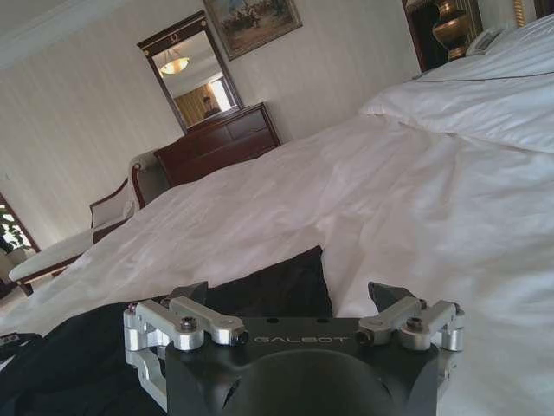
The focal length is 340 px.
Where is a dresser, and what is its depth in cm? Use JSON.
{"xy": [239, 138], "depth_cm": 320.9}
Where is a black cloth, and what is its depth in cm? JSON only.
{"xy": [72, 372], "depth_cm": 38.5}
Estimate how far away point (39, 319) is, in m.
0.678
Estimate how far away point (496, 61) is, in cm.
92.2
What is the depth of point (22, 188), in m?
3.935
